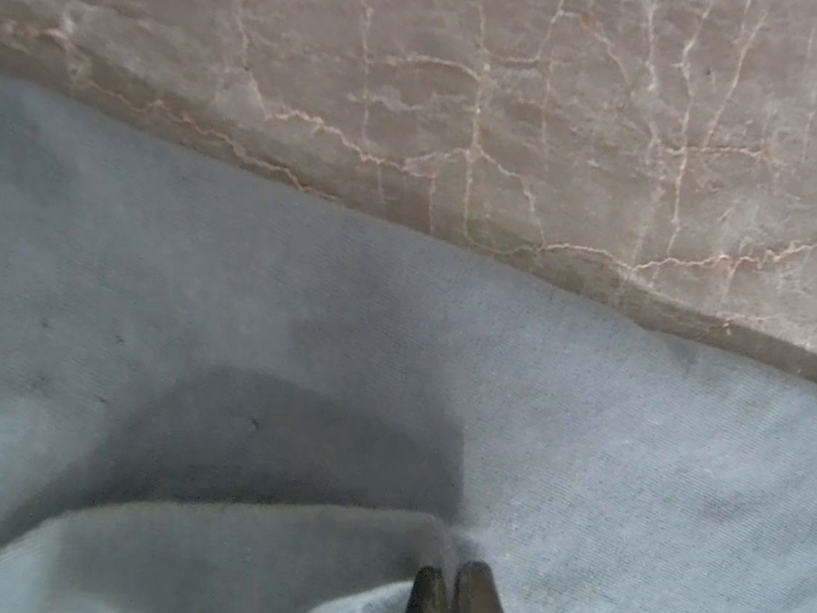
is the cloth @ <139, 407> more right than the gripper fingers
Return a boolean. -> false
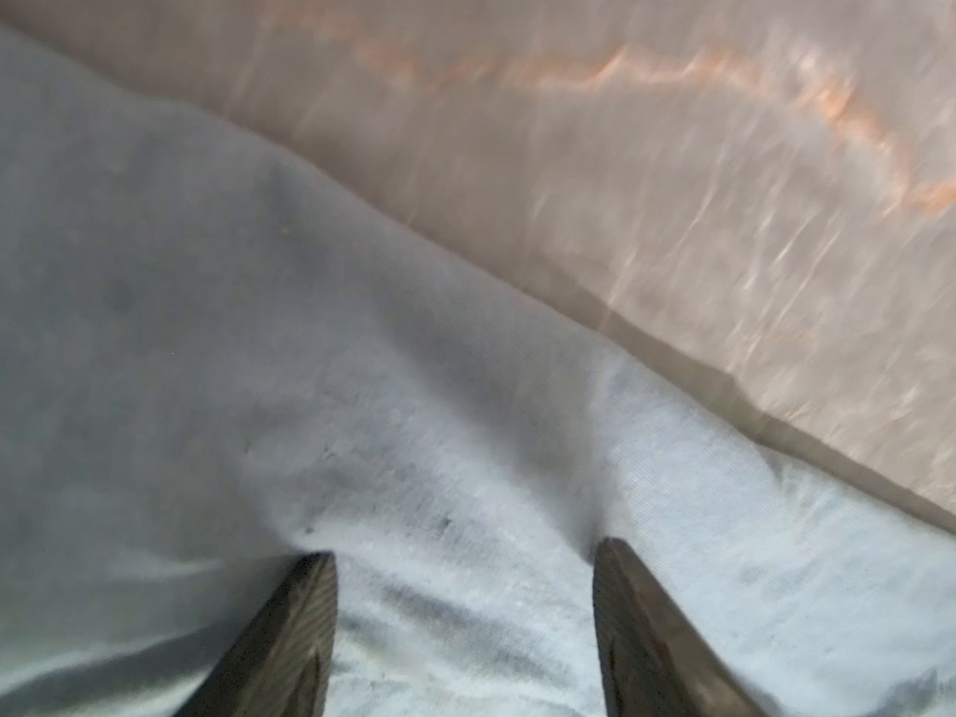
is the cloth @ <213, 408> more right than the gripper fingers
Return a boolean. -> false
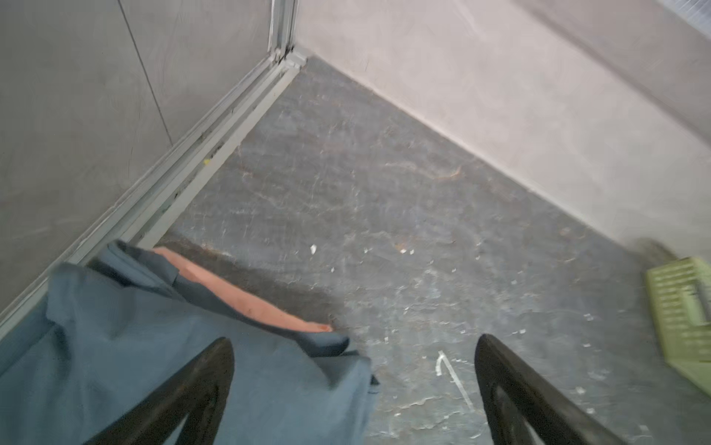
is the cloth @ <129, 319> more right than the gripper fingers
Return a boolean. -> false
